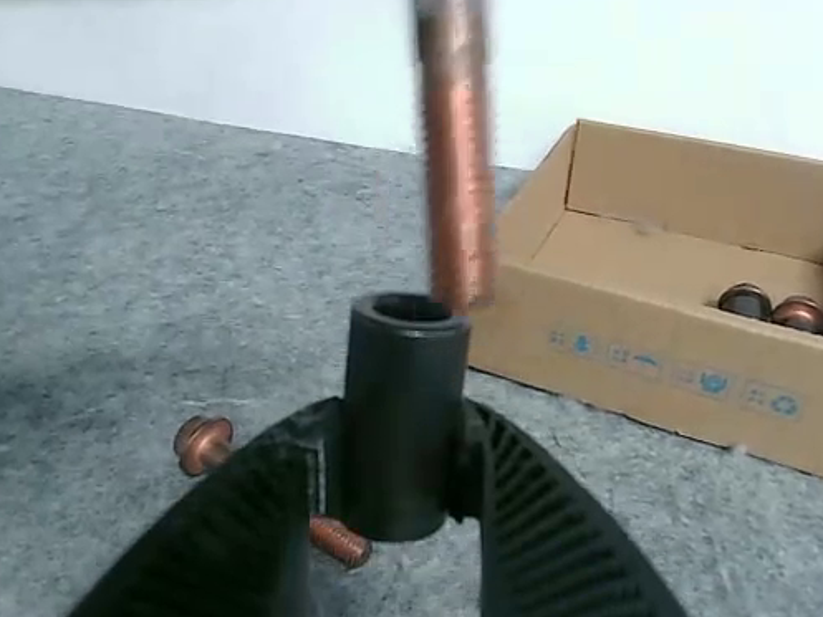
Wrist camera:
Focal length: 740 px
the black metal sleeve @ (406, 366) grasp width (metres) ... 0.02
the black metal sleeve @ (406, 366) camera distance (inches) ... 4
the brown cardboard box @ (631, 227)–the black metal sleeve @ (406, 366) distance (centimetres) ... 30
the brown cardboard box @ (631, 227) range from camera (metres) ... 0.39
